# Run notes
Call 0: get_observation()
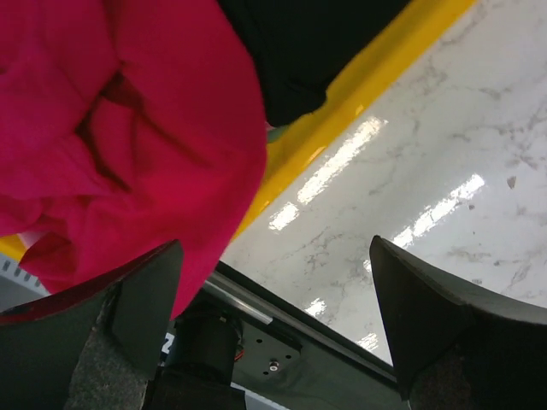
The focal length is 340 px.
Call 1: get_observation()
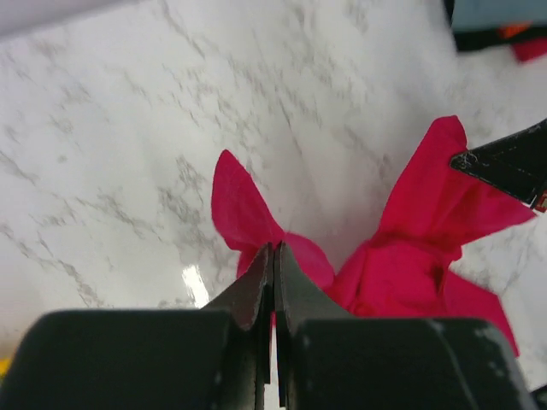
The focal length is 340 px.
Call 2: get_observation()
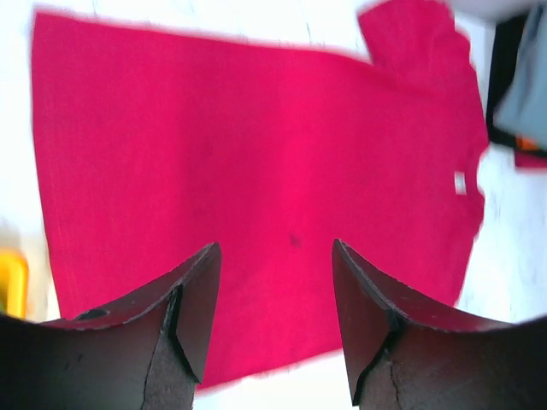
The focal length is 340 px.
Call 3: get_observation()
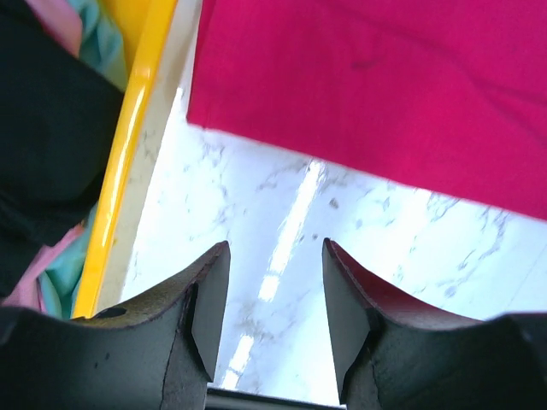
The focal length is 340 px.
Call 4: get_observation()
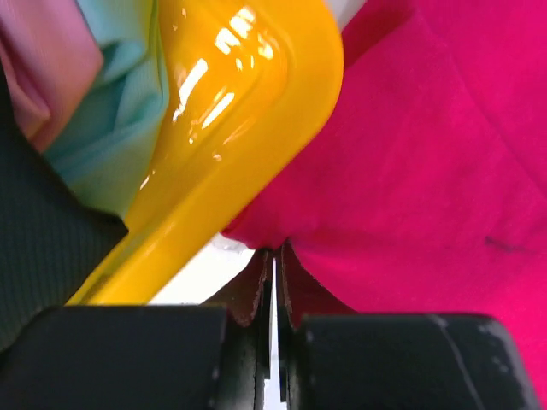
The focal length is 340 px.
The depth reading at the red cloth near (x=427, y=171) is 14.6 cm.
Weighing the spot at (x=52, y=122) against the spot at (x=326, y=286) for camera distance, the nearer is the spot at (x=52, y=122).
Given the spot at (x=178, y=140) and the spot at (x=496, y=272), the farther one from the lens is the spot at (x=496, y=272).
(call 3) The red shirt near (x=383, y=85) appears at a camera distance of 26.0 cm.
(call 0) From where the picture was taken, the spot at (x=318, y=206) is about 27.6 cm away.
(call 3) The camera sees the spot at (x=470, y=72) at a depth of 26.8 cm.
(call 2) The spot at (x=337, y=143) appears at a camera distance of 47.7 cm.
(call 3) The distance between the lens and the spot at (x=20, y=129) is 17.1 cm.
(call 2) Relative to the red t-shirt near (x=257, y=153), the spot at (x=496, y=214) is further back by 17.1 cm.
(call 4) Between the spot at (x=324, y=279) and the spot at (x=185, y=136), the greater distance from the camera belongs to the spot at (x=324, y=279).
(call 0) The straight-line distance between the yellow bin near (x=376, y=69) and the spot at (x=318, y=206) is 13.2 cm.
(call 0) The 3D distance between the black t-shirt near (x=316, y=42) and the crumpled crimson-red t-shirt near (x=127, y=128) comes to 9.5 cm.
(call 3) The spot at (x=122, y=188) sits 19.7 cm from the camera.
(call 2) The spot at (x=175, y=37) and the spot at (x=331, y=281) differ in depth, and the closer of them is the spot at (x=175, y=37).
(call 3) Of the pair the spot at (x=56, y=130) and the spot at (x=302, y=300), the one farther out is the spot at (x=302, y=300).
